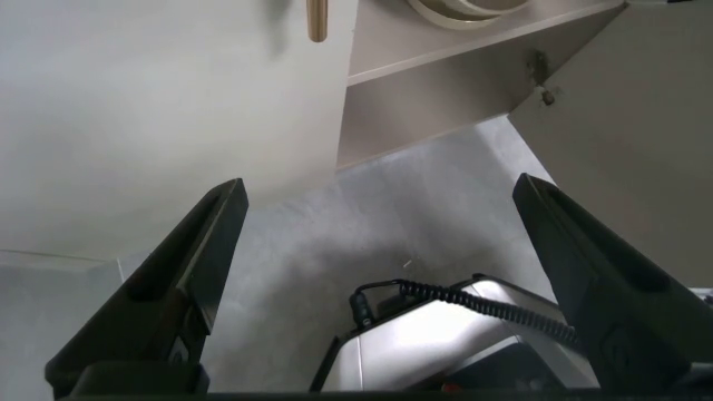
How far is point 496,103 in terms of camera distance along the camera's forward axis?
706 mm

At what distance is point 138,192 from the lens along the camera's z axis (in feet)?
1.289

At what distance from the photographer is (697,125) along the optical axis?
435mm

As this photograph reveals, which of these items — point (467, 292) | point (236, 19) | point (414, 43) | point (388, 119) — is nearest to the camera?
point (236, 19)

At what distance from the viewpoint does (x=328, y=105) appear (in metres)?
0.371

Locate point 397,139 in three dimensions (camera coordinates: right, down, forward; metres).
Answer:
(0.078, -0.123, 0.675)

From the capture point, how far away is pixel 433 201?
791mm

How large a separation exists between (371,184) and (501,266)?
0.331 m

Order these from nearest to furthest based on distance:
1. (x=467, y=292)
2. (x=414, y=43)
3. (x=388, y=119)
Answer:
(x=414, y=43) → (x=467, y=292) → (x=388, y=119)

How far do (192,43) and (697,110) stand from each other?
0.549 metres

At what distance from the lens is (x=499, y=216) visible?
2.618ft

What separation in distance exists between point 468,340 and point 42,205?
51.8 centimetres

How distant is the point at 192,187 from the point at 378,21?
289 mm

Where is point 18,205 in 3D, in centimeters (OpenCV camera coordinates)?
(-30.3, -0.1, 32.3)

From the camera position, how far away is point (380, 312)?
531 millimetres

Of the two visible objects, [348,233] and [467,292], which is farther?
[348,233]

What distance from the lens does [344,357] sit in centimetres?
48.0

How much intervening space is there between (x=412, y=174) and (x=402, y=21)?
1.424 ft

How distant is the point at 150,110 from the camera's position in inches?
10.52

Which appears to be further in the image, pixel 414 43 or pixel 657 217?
pixel 657 217

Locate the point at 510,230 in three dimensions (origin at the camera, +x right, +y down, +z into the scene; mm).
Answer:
(342, 52, 794)

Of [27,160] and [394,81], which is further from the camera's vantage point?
[394,81]

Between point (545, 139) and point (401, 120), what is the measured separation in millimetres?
265
